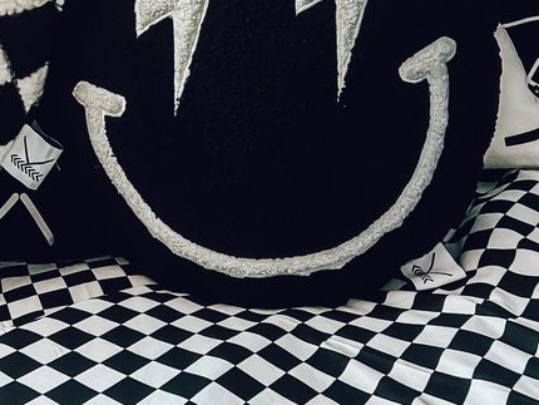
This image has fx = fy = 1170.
Say the depth of the white smile embroidery. Give it in centimeters. Roughly is fine. Don't use digits. Ninety-one centimetres.
Between the white smile embroidery at pixel (298, 262) and the spot at (263, 168), how far is it (centimeters)? Roughly is fine. Don't use digits. Nine centimetres.
what is distance of the black round smiley pillow at pixel (268, 67) to the camera
Give it in centimeters. Roughly is fine. Don't use digits. Eighty-seven centimetres.
How far off is the spot at (69, 90) from whoever took this picture (centimeters)? Roughly is fine. Don't use digits. Ninety-five centimetres.
Give me the range from the camera to the spot at (413, 70). Give it in centimeters. Roughly is fine. Don't use digits. Ninety centimetres.
From this vantage point, how far off is the spot at (85, 350) (centimeters)? Roughly is fine. Don't use digits. Eighty-five centimetres.
Length of the straight line joining the spot at (85, 350) and the black round smiley pillow at pixel (268, 67) (centimeters)? Roughly is fine. Don't use digits. Twenty-five centimetres.
